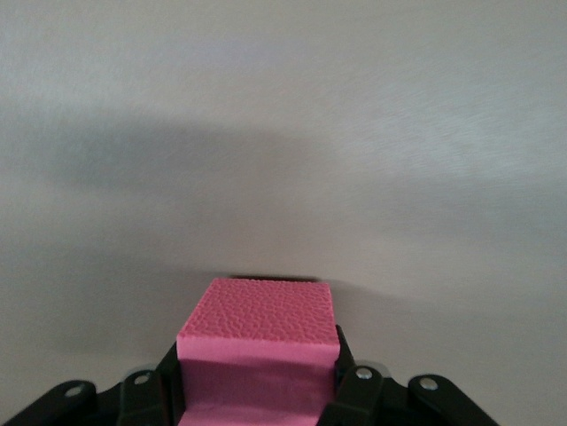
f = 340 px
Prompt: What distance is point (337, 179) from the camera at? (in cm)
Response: approx. 18 centimetres

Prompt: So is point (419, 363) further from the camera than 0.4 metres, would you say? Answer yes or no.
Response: no

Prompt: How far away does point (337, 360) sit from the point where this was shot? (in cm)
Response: approx. 12 centimetres

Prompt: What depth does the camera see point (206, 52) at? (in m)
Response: approx. 0.17 metres

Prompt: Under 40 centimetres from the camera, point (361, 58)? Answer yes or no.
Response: yes

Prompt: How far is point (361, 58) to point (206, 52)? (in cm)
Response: approx. 8 centimetres

